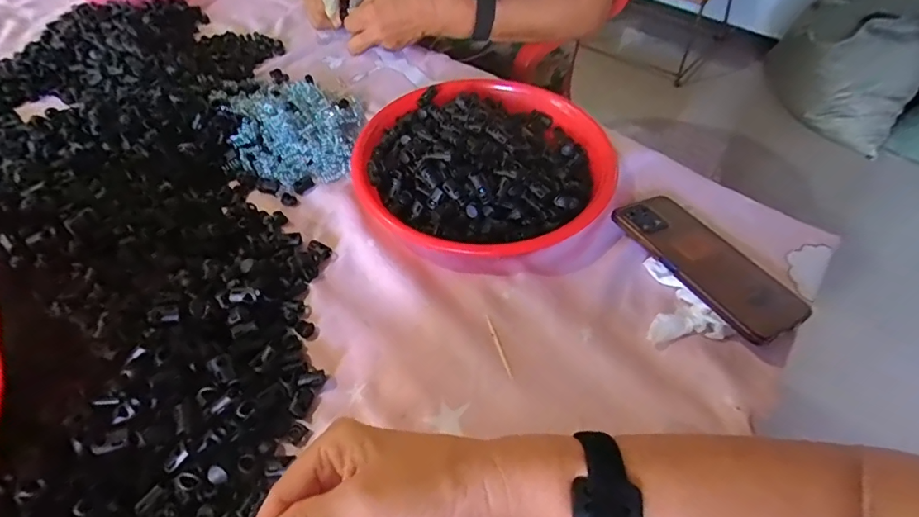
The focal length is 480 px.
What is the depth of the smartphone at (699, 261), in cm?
40.9
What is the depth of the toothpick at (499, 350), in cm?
37.4
